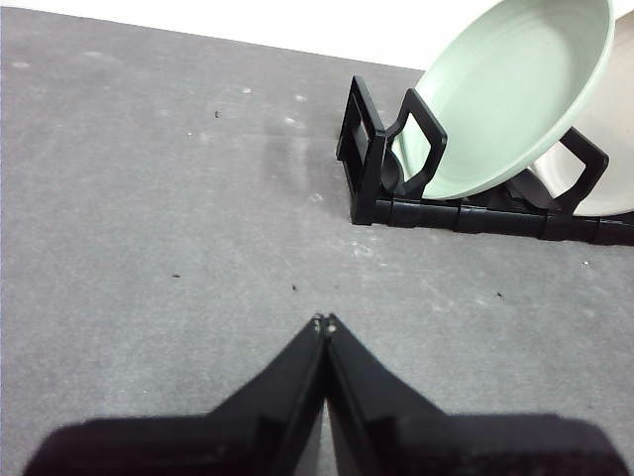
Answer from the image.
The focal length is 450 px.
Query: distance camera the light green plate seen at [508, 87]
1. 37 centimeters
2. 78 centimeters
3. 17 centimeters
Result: 1
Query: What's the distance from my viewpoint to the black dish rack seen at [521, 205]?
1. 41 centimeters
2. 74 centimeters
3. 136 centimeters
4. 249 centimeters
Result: 1
